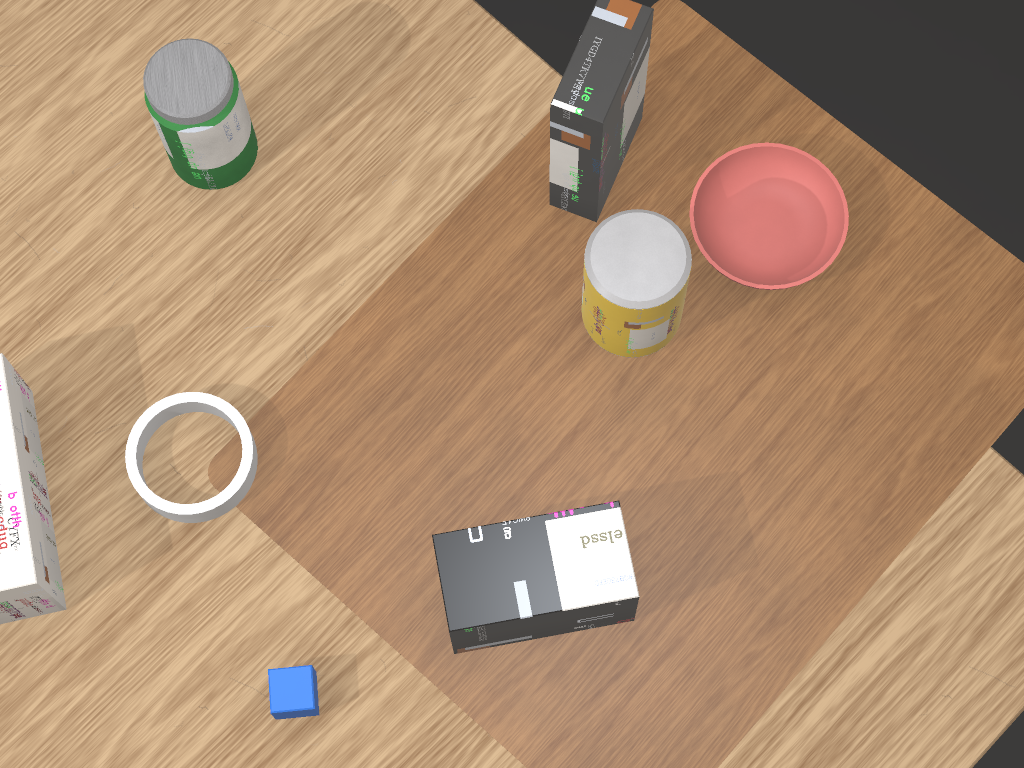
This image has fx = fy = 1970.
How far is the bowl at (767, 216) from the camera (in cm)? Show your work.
Physical size ≈ 11.4 cm
Edge pixels: (700, 250), (837, 181)
Apparent size = √((837 − 700)² + (250 − 181)²) = 153 px
Depth = focal length × physical size ÷ apparent size = 1970 × 11.4 ÷ 153 = 146.8 cm
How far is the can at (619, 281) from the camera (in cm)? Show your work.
Physical size ≈ 7.1 cm
Edge pixels: (583, 277), (686, 289)
Apparent size = √((686 − 583)² + (289 − 277)²) = 104 px
Depth = focal length × physical size ÷ apparent size = 1970 × 7.1 ÷ 104 = 134.5 cm
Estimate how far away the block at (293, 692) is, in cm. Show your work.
Physical size ≈ 3.4 cm
Edge pixels: (291, 667), (295, 717)
Apparent size = √((295 − 291)² + (717 − 667)²) = 50 px
Depth = focal length × physical size ÷ apparent size = 1970 × 3.4 ÷ 50 = 134.0 cm
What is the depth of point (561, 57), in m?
2.263
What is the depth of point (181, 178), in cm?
149.4
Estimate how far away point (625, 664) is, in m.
1.380
